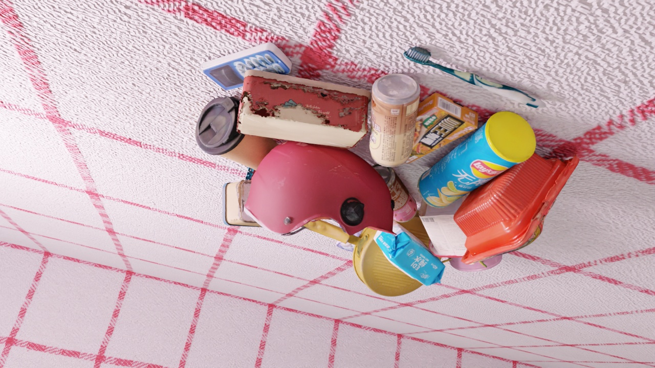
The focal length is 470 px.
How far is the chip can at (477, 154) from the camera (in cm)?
69.2
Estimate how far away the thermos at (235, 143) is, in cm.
73.6
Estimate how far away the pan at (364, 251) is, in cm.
96.8
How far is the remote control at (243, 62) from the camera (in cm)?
60.8
